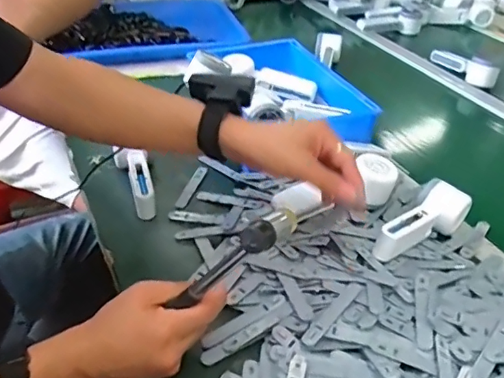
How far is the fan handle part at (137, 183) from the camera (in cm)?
67.1
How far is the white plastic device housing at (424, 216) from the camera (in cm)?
60.3
